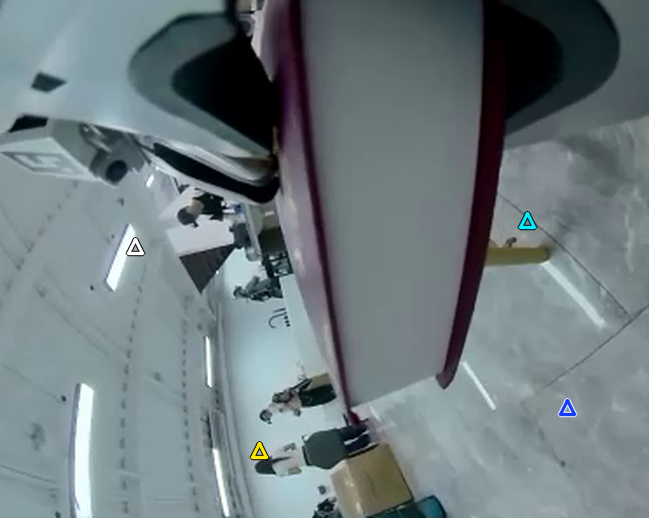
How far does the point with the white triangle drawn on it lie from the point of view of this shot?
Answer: It's about 4.19 m away.
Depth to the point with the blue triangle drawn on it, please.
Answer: Its depth is about 0.38 m.
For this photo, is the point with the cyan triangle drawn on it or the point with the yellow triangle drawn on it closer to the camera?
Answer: The point with the cyan triangle drawn on it sits closer.
